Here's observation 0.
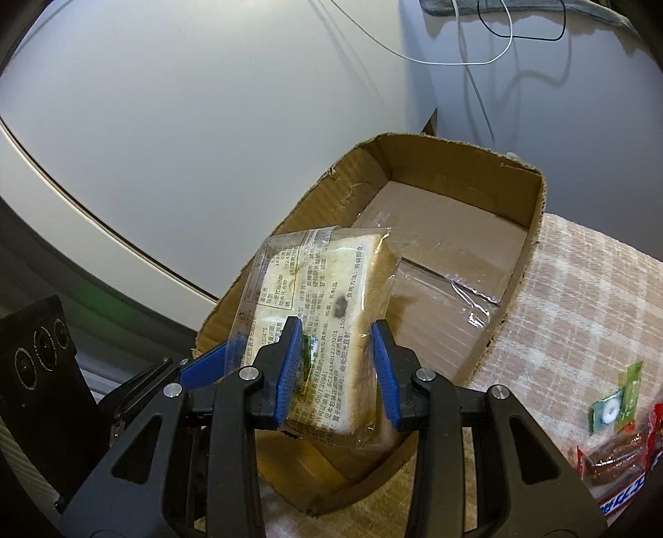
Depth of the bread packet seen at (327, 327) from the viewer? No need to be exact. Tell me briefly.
It's 11cm away.

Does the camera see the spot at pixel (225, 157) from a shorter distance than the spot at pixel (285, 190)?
yes

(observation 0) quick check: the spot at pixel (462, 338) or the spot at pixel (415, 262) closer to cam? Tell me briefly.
The spot at pixel (462, 338) is nearer.

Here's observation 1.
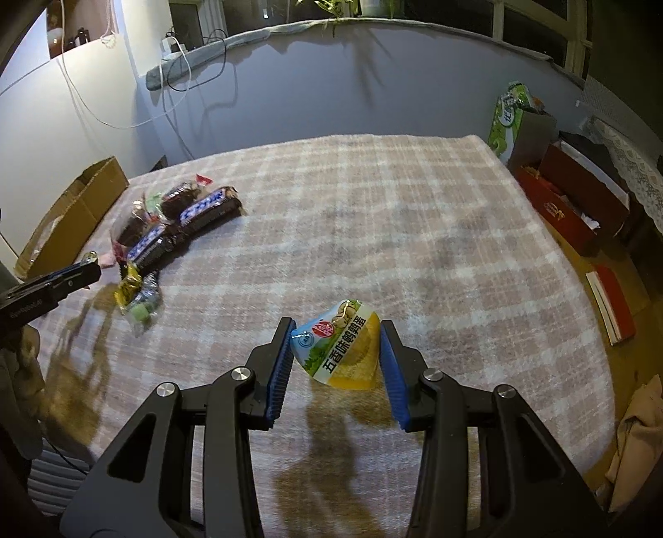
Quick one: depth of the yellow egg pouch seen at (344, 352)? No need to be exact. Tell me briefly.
I'd estimate 11cm.

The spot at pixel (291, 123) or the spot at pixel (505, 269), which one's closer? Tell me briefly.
The nearer one is the spot at pixel (505, 269).

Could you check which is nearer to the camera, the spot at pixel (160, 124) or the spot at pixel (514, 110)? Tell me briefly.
Going with the spot at pixel (514, 110).

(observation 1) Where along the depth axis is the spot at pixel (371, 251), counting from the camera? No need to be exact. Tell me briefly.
It's roughly 19cm from the lens.

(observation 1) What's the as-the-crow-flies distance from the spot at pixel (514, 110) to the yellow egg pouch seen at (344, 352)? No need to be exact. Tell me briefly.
Roughly 79cm.

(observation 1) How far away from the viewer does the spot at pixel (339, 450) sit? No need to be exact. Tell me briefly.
Close to 11cm.

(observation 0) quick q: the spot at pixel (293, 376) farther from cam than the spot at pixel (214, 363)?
no

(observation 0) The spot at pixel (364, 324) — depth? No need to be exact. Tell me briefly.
About 11cm from the camera.

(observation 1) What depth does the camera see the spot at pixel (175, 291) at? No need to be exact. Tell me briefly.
The camera is 18cm from the spot at pixel (175, 291).

